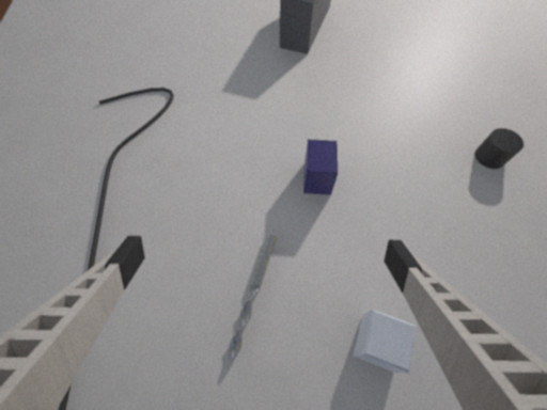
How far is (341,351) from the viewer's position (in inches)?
8.80

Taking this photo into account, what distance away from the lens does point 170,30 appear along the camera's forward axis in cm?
40.3

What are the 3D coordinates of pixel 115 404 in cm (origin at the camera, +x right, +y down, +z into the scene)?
(-10.7, 13.6, 20.9)

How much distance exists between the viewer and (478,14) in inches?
16.40

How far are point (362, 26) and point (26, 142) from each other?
0.420 m

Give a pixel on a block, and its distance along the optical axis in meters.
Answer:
(321, 167), 0.255 meters

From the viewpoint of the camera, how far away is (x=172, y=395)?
0.693 ft

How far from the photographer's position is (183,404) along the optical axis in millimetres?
209

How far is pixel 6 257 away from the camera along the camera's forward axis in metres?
0.258

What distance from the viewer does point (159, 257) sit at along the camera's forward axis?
0.844 feet

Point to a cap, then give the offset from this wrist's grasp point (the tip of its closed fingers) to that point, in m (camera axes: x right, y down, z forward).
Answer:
(499,148), offset (0.207, -0.070, 0.141)

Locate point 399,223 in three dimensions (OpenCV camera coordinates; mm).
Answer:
(111, 17, 271)

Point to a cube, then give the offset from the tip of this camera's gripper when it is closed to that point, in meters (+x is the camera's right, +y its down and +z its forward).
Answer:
[386,342], offset (0.077, 0.070, 0.063)

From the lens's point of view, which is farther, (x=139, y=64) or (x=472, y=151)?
(x=139, y=64)

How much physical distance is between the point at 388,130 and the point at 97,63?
351 mm

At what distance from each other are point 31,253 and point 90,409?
13.7 cm

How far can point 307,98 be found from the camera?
0.343m

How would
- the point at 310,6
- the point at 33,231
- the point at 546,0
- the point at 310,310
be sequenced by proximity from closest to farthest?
the point at 310,310 < the point at 33,231 < the point at 310,6 < the point at 546,0

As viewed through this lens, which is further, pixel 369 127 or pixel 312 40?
pixel 312 40

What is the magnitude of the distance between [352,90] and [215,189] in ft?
0.640
